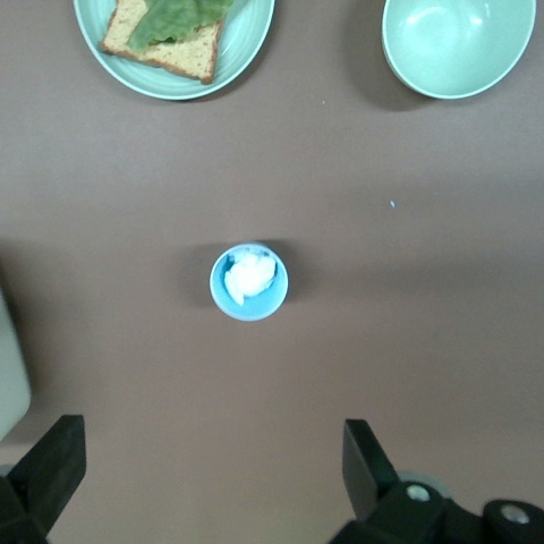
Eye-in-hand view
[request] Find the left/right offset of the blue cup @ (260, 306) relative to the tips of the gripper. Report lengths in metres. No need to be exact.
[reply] Right 0.03 metres.
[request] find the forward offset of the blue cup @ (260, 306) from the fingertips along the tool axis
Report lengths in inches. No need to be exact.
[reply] About 12 inches.
